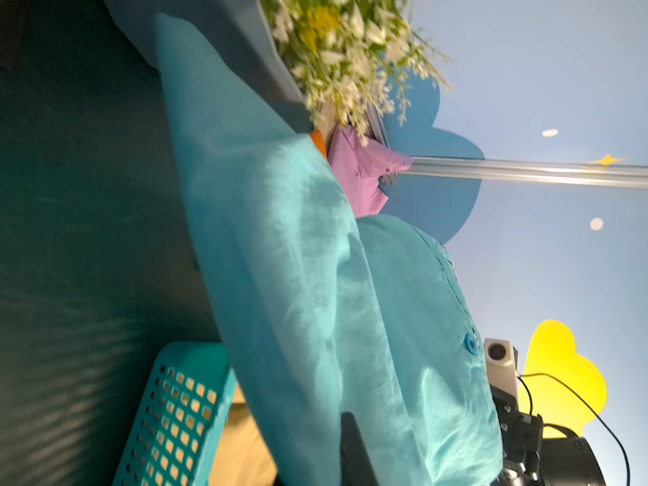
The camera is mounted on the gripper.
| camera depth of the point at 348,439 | 8 cm |
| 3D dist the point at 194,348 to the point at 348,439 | 19 cm |
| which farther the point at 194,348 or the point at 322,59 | the point at 194,348 |
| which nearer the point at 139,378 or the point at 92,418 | the point at 92,418 |
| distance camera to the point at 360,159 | 56 cm |
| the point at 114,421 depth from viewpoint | 22 cm |
